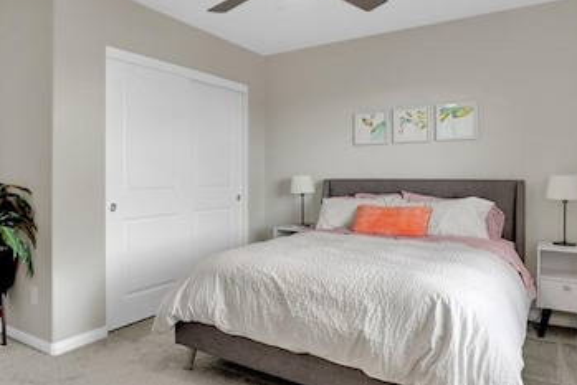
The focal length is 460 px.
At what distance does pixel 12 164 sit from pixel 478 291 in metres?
3.11

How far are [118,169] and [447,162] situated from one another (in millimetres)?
2930

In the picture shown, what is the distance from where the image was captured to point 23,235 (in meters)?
3.09

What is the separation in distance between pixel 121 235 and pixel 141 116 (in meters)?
1.00

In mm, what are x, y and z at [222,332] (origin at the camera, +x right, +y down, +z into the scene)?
(-402, 820, 2685)

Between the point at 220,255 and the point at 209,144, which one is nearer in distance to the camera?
the point at 220,255

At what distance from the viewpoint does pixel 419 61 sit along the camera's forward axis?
4.49 m

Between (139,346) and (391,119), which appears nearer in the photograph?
(139,346)

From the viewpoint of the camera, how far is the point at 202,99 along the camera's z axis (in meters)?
4.43

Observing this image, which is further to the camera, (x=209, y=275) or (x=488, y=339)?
(x=209, y=275)

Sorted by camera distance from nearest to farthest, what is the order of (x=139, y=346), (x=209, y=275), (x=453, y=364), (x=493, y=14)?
(x=453, y=364) → (x=209, y=275) → (x=139, y=346) → (x=493, y=14)

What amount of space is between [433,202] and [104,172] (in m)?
2.69

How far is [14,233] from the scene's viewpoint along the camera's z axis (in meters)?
2.85

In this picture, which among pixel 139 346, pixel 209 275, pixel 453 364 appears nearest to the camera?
pixel 453 364

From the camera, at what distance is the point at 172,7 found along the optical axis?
12.1 ft

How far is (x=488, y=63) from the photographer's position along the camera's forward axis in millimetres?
4241

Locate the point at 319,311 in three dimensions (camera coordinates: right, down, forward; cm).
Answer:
(14, 58, 233)

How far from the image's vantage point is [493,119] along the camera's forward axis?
4248 mm

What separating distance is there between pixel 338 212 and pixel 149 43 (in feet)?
7.30

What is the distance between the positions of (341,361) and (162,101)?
2.68m

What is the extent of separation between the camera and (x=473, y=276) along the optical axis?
245cm

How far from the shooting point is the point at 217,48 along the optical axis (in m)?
4.56

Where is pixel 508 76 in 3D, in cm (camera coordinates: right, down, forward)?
(182, -99, 418)
